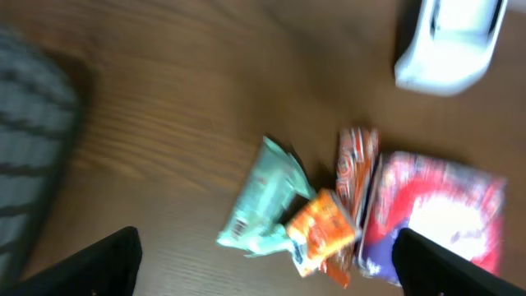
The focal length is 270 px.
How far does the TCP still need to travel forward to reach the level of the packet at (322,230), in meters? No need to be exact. approximately 0.12 meters
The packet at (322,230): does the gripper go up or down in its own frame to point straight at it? down
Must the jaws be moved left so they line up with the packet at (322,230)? no
